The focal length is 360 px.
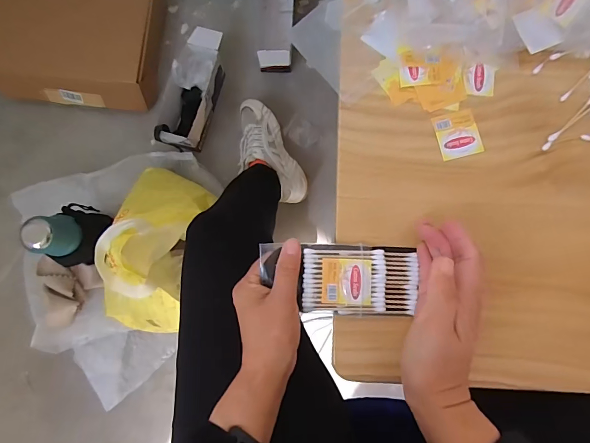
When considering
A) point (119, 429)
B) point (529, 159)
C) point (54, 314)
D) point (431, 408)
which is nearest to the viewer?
point (431, 408)

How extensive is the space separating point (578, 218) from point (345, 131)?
232 millimetres

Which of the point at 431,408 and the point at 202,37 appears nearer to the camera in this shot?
the point at 431,408

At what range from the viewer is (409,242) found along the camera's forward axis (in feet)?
1.080

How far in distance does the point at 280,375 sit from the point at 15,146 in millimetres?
989

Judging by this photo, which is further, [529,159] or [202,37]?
[202,37]

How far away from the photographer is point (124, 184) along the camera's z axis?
81.6 cm

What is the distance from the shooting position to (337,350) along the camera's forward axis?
31.8 centimetres

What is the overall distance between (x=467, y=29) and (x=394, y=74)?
75 millimetres

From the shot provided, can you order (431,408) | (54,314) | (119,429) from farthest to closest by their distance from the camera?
(119,429), (54,314), (431,408)

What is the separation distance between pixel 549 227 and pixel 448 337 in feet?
0.604

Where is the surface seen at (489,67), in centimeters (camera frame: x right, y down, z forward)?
(18.5, -14.7, 35.4)

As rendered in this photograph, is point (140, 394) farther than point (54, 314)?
Yes

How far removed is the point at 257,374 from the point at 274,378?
1.5 centimetres

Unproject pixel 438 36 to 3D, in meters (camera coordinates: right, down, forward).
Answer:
(0.133, -0.173, 0.343)

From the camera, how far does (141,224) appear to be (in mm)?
508

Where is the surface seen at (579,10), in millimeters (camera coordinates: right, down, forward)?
(259, -193, 344)

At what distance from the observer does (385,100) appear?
0.346 metres

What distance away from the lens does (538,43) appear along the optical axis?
34.3cm

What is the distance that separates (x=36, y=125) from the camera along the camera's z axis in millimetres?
900

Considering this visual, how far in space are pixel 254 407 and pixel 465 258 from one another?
19.4 centimetres

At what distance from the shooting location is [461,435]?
0.237m

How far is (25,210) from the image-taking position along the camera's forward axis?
0.842m
